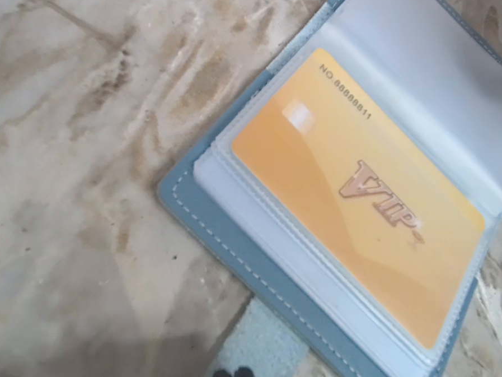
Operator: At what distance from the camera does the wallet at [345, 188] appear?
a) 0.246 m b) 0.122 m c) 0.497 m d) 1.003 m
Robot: b) 0.122 m
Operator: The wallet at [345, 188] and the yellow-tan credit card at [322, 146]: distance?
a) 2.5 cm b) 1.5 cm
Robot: b) 1.5 cm
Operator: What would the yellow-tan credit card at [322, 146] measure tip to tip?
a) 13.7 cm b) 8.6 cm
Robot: b) 8.6 cm
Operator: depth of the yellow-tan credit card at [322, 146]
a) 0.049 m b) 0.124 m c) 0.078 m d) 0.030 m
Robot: b) 0.124 m
